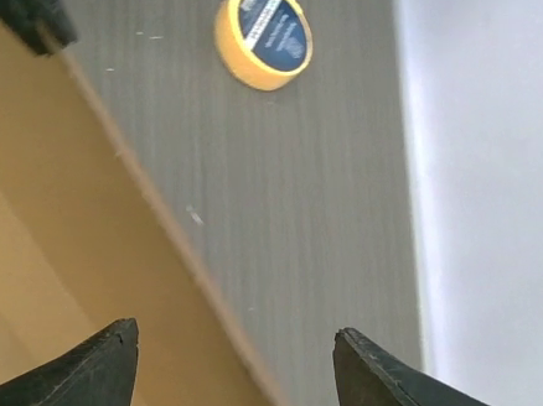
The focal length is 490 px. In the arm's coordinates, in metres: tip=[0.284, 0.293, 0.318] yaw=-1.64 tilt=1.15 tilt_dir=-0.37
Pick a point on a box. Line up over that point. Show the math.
Box: pixel (1, 223)
Going straight down, the gripper lands at: (39, 353)
Gap right in the picture ≈ -0.038 m
Gap up in the picture ≈ 0.102 m
Picture right, in the arm's axes = (cos(yaw), sin(yaw)) = (cos(-1.64), sin(-1.64)) = (-0.069, -0.998)
Picture up, in the arm's axes = (-sin(yaw), cos(yaw)) = (0.998, -0.069)
Move = gap right × picture right + gap up × picture up = -0.038 × (-0.069, -0.998) + 0.102 × (0.998, -0.069) = (0.104, 0.031) m
New position = tip + move = (0.284, 0.293) + (0.104, 0.031) = (0.388, 0.324) m
Distance to move = √(0.104² + 0.031²) = 0.109 m
Lined up before moving (within 0.02 m)? 0.109 ≥ 0.02, so no
